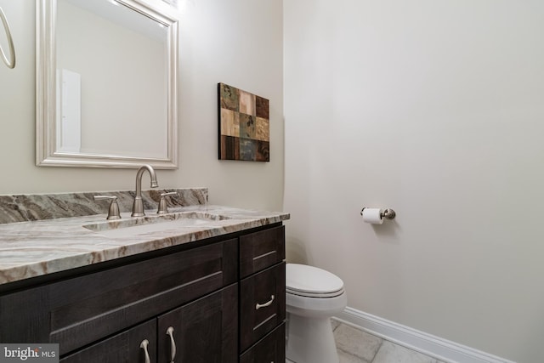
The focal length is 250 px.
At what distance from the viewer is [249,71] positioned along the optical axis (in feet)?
5.88

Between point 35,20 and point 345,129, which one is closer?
point 35,20

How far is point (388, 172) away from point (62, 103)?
1.73 metres

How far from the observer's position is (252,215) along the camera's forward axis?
3.62 feet

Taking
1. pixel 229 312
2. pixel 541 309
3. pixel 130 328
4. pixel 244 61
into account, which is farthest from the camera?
pixel 244 61

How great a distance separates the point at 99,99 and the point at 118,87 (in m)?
0.11

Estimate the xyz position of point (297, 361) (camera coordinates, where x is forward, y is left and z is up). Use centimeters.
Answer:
(142, -15, -102)

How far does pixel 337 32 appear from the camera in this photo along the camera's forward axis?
5.99 ft

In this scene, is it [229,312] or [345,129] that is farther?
[345,129]

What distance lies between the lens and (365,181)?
68.0 inches

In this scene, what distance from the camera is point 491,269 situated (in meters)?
1.33

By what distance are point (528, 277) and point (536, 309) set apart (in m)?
0.16

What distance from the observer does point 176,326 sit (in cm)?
71

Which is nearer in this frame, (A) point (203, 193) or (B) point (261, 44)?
(A) point (203, 193)

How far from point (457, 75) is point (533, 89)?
0.33 m

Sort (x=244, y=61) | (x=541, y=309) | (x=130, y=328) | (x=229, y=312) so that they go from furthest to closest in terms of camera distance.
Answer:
(x=244, y=61) → (x=541, y=309) → (x=229, y=312) → (x=130, y=328)

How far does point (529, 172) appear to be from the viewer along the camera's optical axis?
123 cm

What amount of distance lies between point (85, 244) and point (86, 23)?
0.98 metres

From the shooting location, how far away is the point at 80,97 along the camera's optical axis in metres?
1.03

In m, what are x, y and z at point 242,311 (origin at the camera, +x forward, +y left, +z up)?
(0.91, 0.11, -0.48)

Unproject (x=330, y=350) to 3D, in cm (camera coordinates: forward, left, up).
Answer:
(136, -32, -92)

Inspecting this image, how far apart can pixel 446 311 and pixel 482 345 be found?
0.21 metres

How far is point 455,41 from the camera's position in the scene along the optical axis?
1408mm
